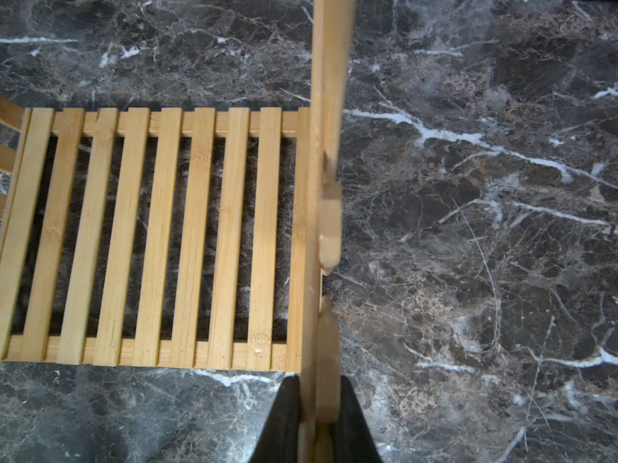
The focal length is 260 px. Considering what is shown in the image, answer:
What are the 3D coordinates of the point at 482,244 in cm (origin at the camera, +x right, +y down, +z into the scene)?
(15.4, 1.1, 22.8)

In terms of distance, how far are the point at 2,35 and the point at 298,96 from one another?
12.70 inches

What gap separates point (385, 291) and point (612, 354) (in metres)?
0.192

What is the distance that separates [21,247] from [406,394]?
0.348m

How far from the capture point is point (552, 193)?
9.13 inches

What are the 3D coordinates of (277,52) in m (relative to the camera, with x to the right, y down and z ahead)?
(-0.032, -0.168, 0.267)

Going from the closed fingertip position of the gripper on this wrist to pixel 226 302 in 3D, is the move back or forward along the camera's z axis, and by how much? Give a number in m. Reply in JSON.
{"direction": "forward", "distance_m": 0.118}

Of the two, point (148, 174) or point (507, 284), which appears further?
point (148, 174)

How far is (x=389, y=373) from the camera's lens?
0.216 m

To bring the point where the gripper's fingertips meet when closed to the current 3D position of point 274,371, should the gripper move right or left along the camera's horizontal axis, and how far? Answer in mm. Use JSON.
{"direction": "left", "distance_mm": 31}

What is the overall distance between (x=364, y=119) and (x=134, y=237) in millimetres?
232

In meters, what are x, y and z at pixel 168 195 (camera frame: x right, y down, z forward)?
(-0.124, -0.029, 0.231)

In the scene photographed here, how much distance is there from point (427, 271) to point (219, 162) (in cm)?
21.0

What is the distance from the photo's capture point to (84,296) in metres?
0.218

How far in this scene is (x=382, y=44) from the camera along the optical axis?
26.2cm

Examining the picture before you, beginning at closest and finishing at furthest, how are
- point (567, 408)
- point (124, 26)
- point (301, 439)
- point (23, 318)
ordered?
point (301, 439) → point (567, 408) → point (23, 318) → point (124, 26)

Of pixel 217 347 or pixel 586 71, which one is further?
pixel 586 71

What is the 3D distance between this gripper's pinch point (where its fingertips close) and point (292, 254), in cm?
13.3

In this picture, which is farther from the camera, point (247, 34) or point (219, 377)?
point (247, 34)

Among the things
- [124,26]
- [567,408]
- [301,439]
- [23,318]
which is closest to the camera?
[301,439]

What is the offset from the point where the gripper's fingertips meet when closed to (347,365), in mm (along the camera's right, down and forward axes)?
(31, 54, 125)

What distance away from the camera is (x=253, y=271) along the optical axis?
0.708ft

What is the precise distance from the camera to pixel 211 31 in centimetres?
27.4

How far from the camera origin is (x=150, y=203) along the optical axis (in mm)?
243

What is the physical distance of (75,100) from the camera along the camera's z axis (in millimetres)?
269

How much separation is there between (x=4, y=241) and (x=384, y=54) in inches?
14.90

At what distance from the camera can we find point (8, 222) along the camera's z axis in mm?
227
